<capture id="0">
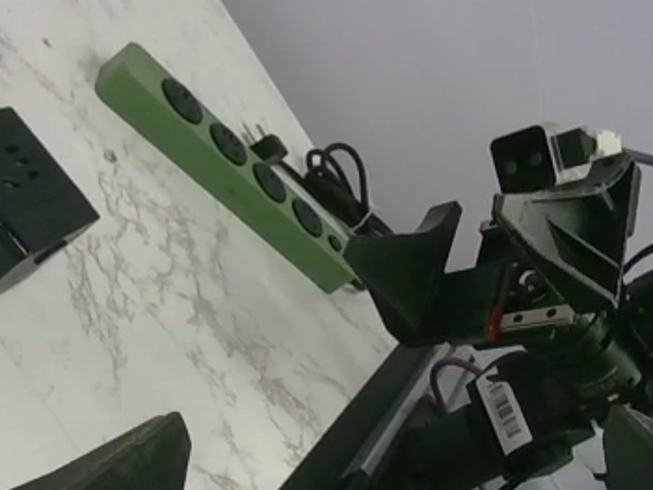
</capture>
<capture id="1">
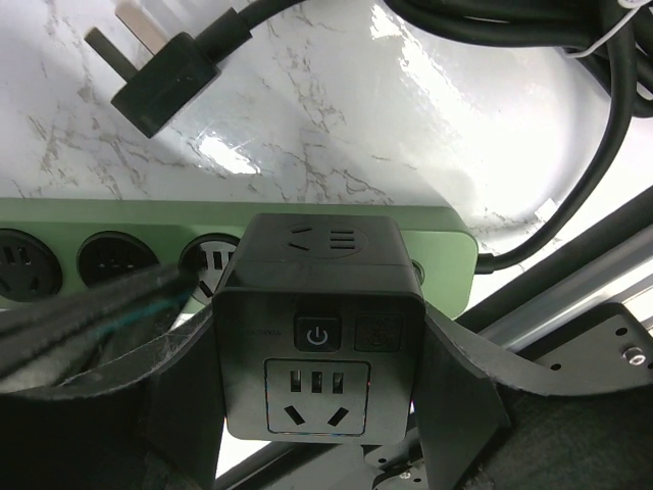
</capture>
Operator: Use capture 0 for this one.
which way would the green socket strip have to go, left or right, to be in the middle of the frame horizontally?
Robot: right
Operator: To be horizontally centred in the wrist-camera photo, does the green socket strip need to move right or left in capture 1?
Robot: left
